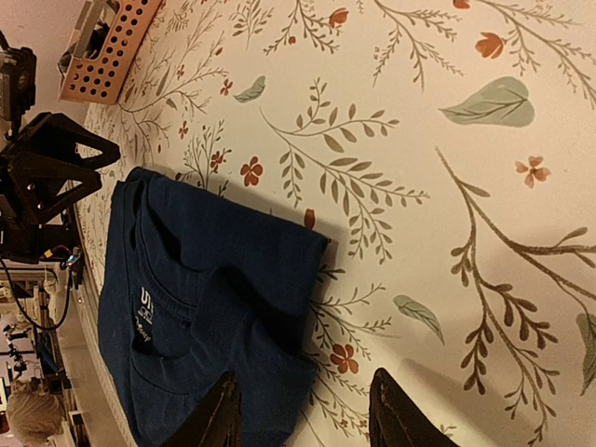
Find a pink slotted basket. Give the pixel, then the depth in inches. (107, 46), 11.9 inches
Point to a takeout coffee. No takeout coffee visible.
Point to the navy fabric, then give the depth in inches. (205, 307), 5.3 inches
